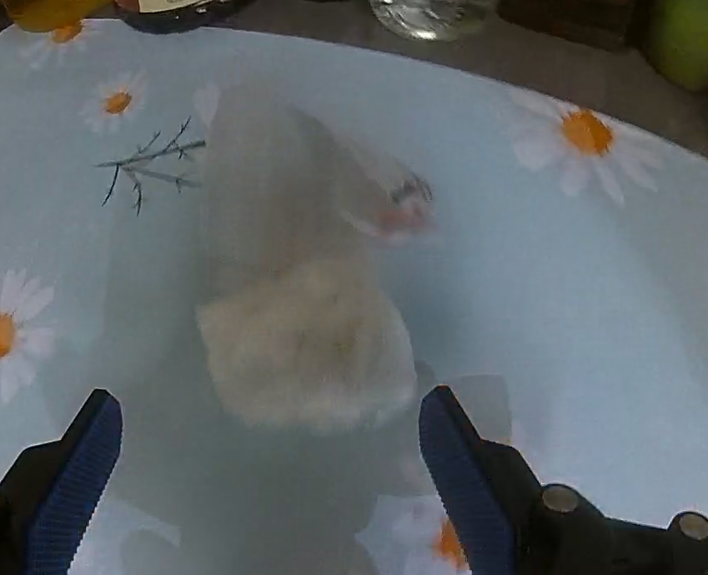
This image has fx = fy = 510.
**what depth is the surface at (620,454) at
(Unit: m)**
0.143

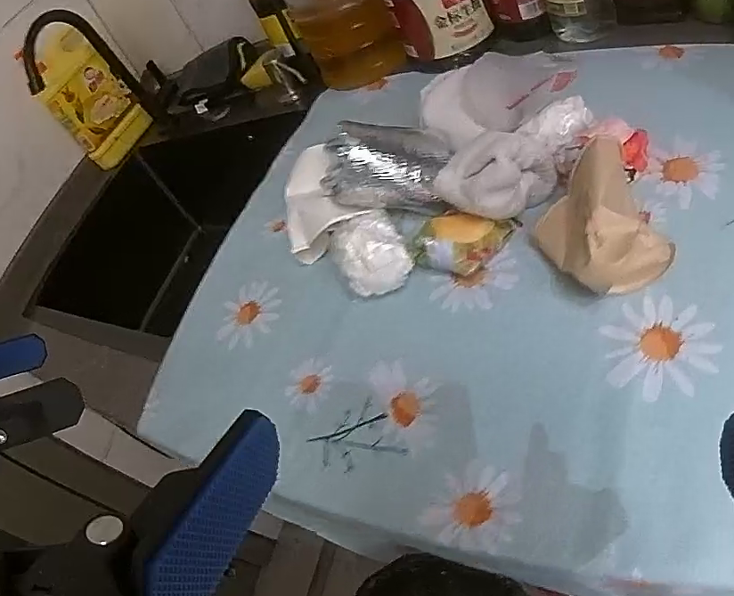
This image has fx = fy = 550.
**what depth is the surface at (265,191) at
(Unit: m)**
0.526

